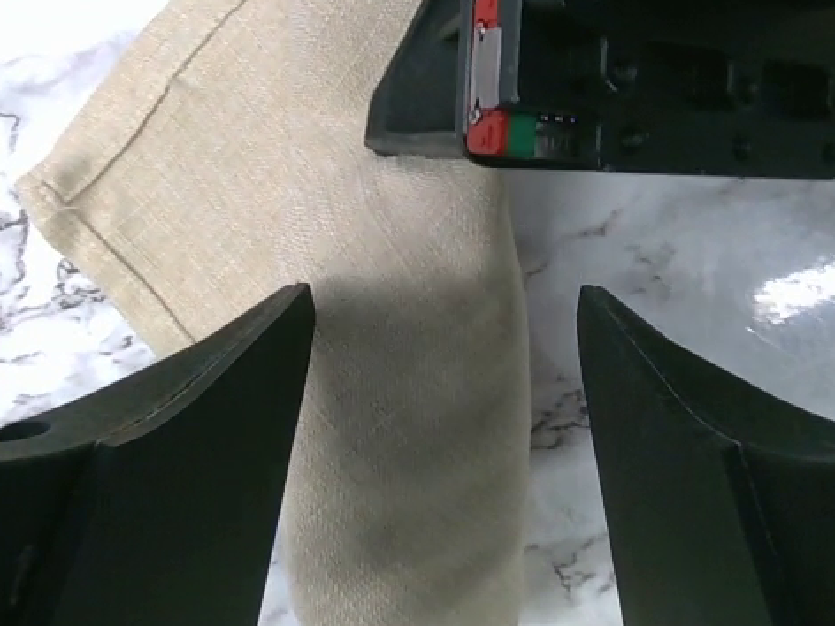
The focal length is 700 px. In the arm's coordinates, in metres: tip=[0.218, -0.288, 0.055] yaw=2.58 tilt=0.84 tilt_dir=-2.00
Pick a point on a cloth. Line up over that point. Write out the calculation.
Cloth: at (211, 183)
Where the gripper would land: (449, 301)
Gap right in the image ≈ -0.076 m
Gap up in the image ≈ 0.027 m
Image right, in the arm's axes = (cos(yaw), sin(yaw)) = (cos(2.58), sin(2.58)) = (-0.846, 0.533)
Image up, in the arm's axes = (-sin(yaw), cos(yaw)) = (-0.533, -0.846)
Move = gap right × image right + gap up × image up = -0.076 × (-0.846, 0.533) + 0.027 × (-0.533, -0.846) = (0.050, -0.063) m
Goal = tip + move = (0.218, -0.288) + (0.050, -0.063) = (0.268, -0.351) m
Length of the move = √(0.050² + (-0.063)²) = 0.080 m
Lined up before the move (within 0.02 m)? 0.080 ≥ 0.02, so no
